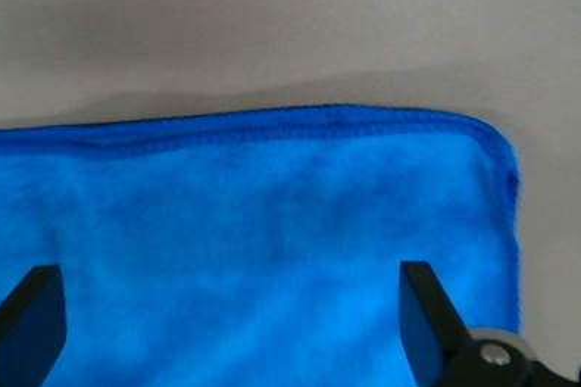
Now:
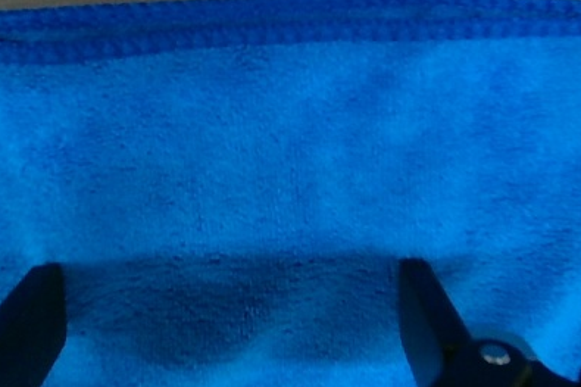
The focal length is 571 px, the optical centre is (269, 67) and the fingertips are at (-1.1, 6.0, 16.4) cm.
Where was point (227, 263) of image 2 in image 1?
[226, 277]
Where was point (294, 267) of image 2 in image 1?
[269, 278]
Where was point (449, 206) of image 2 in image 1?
[364, 237]
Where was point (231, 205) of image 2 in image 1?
[227, 240]
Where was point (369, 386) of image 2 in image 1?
[321, 357]
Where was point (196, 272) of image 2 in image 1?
[208, 279]
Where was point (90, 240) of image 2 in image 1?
[138, 266]
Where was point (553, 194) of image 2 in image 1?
[430, 229]
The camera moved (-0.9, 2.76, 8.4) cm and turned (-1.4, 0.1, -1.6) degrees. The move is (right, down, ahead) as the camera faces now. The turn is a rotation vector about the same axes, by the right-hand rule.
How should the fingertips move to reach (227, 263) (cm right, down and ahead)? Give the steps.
In image 1: (226, 277)
Lens distortion: small
Corrected for the turn = (226, 277) rotated by (1.4, -0.1, 1.6) degrees = (220, 260)
Parallax in x = 220 - 227 = -7 px, too small to triangulate
Depth ~ 14.8 cm
Right of the camera = (x - centre x) * depth / focal length = (227 - 269) * 14.8 / 571 = -1.1 cm
Down from the camera = (y - centre y) * depth / focal length = (263 - 67) * 14.8 / 571 = 5.1 cm
From the fingertips = (right, down, depth) - fingertips = (-1.1, 5.1, 14.8) - (-1.1, 6.0, 16.4) = (0.0, -0.9, -1.6) cm
Between the fingers? maybe
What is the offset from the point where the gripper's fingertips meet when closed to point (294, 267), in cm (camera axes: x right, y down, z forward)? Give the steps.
In image 1: (269, 278)
Lens distortion: small
Corrected for the turn = (269, 278) rotated by (1.4, -0.1, 1.6) degrees = (262, 262)
Parallax in x = 262 - 294 = -32 px
Pixels from centre = 262 - 269 = -7 px
Depth = (focal length * move right - pixels from centre * move ahead) / parallax = (571 * (-0.9) - (-7) * 8.4) / (-32) = (-513.9 - (-58.8)) / (-32) = -455.1 / (-32) = 14.2 cm
Right of the camera = (x - centre x) * depth / focal length = (294 - 269) * 14.2 / 571 = 0.6 cm
Down from the camera = (y - centre y) * depth / focal length = (267 - 67) * 14.2 / 571 = 5.0 cm
From the fingertips = (right, down, depth) - fingertips = (0.6, 5.0, 14.2) - (-1.1, 6.0, 16.4) = (1.7, -1.0, -2.2) cm
Between the fingers? maybe
